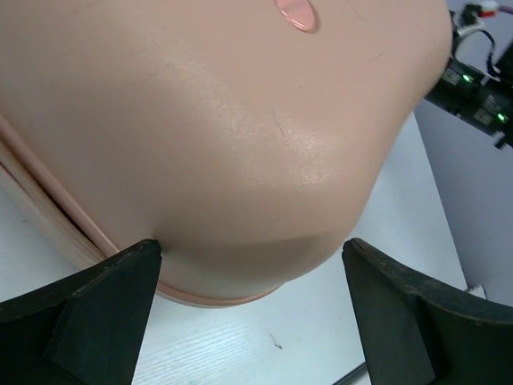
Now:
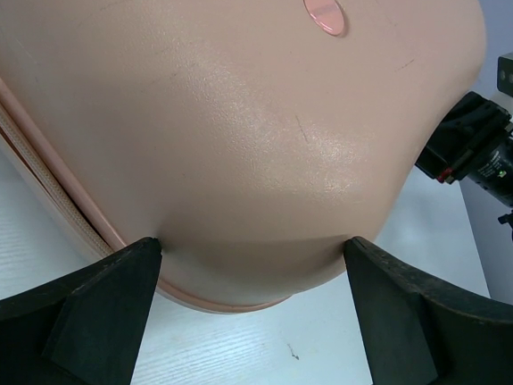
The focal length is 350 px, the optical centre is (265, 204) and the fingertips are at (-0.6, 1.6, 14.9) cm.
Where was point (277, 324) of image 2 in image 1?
[258, 315]
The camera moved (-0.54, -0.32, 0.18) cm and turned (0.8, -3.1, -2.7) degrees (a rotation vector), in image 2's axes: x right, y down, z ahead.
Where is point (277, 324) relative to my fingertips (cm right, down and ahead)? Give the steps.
In image 1: (258, 315)
Lens distortion: small
Without the rotation = (258, 315) rotated by (-0.8, 3.1, 2.7) degrees = (272, 320)
Shift in x = 272 - 277 = -5 px, too small to triangulate
Estimated depth ≈ 37.1 cm
Right of the camera = (x - centre x) × depth / focal length = (277 - 265) × 37.1 / 350 = 1.3 cm
Down from the camera = (y - centre y) × depth / focal length = (324 - 204) × 37.1 / 350 = 12.7 cm
Offset = (right, down, depth) - fingertips = (1.3, 12.7, 37.1) - (-0.6, 1.6, 14.9) = (1.9, 11.1, 22.2) cm
Between the fingers? no
